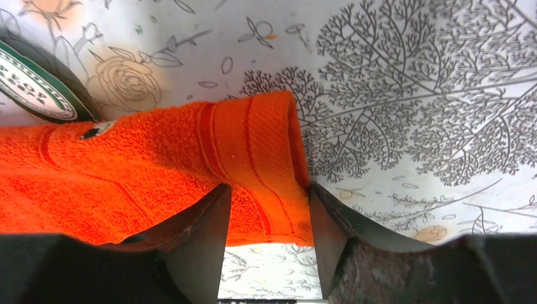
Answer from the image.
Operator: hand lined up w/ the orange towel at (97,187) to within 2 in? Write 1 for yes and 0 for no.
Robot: 0
